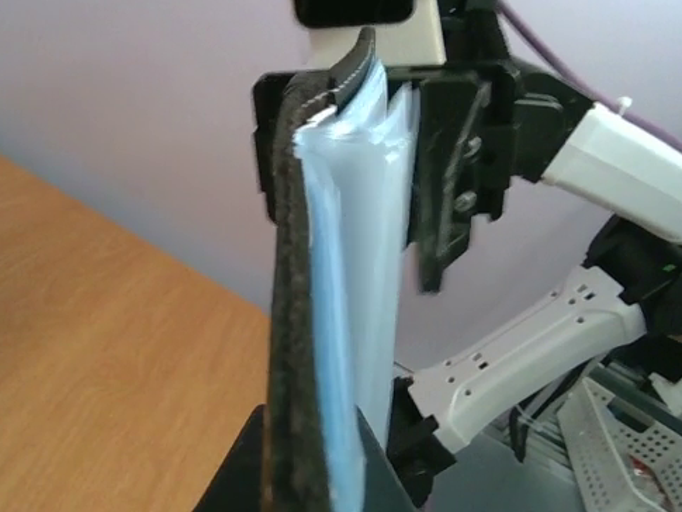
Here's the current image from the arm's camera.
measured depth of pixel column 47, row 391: 18.7 inches
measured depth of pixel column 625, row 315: 17.6 inches
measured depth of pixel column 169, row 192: 30.0 inches
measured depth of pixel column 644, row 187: 14.9 inches
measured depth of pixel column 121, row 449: 18.5 inches
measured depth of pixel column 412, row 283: 31.0 inches
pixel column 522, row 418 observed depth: 33.1 inches
